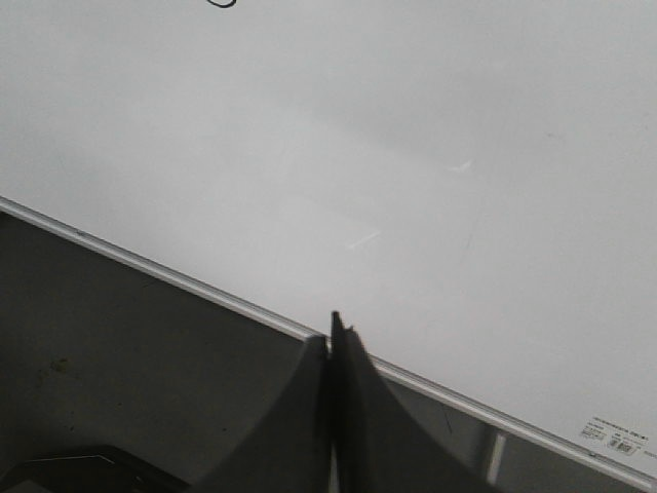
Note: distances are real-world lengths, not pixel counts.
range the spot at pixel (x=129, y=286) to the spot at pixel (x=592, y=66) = 43.7 inches
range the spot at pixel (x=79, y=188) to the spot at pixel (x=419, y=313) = 13.5 inches
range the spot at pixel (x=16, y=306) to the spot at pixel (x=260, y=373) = 22.9 inches
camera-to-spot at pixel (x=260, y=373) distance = 44.8 inches
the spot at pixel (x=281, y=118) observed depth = 15.4 inches
